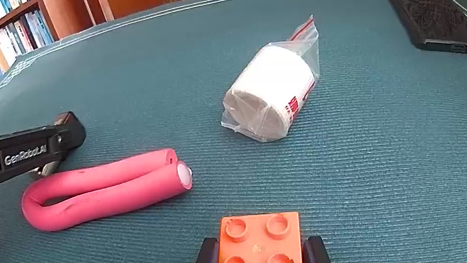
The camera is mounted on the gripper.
<question>If this photo were rotated 180 degrees, would the black phone end up left of centre?
A) no
B) yes</question>
<answer>B</answer>
<question>Does the orange brick at (261, 258) fall short of being as far from the camera as the pink foam roller?
A) no
B) yes</question>
<answer>B</answer>
<question>Suppose we store range-from-camera for the orange brick at (261, 258) and the black phone. Which gets the maximum of the two ranges, the black phone or the orange brick at (261, 258)?
A) the orange brick
B) the black phone</question>
<answer>B</answer>
<question>Scanning the photo bottom row first and moving up, which gets encountered later, the pink foam roller or the orange brick at (261, 258)?
A) the orange brick
B) the pink foam roller</question>
<answer>B</answer>
<question>If something is placed just left of the pink foam roller in the picture, is it on the side of the pink foam roller that faces the orange brick at (261, 258)?
A) yes
B) no</question>
<answer>B</answer>
<question>Suppose the picture is spun 180°: on which side of the black phone does the pink foam roller land, left or right?
A) right
B) left</question>
<answer>A</answer>
